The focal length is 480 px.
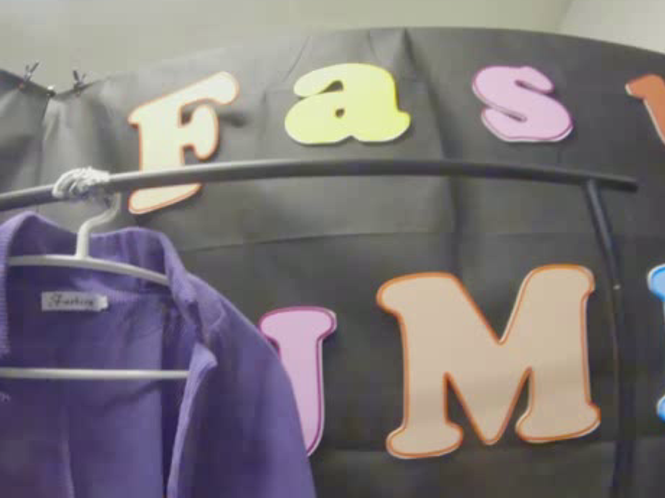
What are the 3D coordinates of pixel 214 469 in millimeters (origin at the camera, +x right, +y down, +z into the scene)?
(-96, 209, 337)

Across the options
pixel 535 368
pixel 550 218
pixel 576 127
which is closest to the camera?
pixel 535 368

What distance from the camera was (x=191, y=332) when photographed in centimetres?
36.8

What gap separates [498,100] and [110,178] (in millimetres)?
792

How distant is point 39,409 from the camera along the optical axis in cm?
27.9

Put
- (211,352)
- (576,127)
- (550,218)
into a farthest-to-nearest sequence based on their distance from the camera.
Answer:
(576,127), (550,218), (211,352)

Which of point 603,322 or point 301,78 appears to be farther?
point 301,78

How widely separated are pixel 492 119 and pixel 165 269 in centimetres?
73.8

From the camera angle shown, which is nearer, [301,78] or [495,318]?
[495,318]

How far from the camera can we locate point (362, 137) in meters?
0.845

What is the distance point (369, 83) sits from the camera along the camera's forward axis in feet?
2.985

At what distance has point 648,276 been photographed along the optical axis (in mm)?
661

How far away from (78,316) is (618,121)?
1040 millimetres

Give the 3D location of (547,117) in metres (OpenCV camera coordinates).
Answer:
(0.440, -0.324, 0.846)

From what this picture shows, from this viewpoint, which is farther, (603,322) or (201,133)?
(201,133)

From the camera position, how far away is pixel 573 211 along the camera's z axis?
728 mm

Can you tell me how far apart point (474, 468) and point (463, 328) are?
239mm

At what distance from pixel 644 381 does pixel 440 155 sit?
0.551 m

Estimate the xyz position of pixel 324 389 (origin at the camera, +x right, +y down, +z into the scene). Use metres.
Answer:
(-0.009, 0.239, 0.669)

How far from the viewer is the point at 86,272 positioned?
34.1 centimetres

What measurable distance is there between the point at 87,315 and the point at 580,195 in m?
0.780

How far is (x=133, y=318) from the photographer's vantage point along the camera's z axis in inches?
14.04

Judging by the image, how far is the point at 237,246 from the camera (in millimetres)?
781
